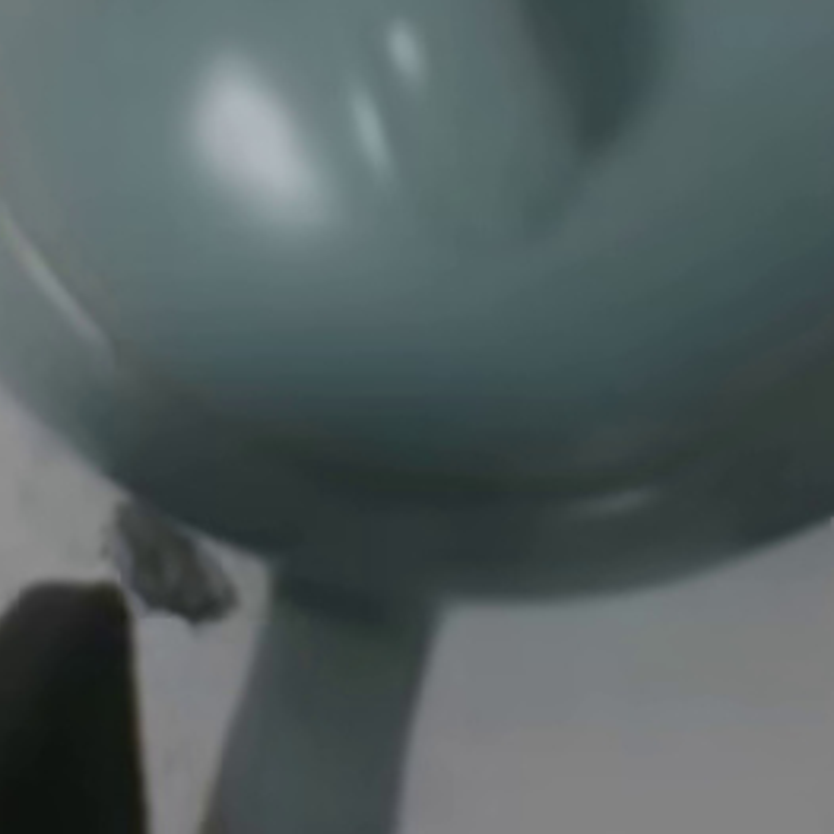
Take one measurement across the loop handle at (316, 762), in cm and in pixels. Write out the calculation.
True size ≈ 1.6 cm
Edges: (224, 745), (405, 780)
Size in pixels = √((405 - 224)² + (780 - 745)²) = 184 px
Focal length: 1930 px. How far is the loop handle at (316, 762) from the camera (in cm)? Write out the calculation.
Distance from the camera = focal length · true size / size in pixels = 1930 · 1.6 / 184 = 16.8 cm
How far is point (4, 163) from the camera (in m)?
0.164
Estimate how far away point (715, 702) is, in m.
0.169
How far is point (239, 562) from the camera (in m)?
0.171
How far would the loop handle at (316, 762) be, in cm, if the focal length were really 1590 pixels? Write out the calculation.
Distance from the camera = focal length · true size / size in pixels = 1590 · 1.6 / 184 = 13.8 cm
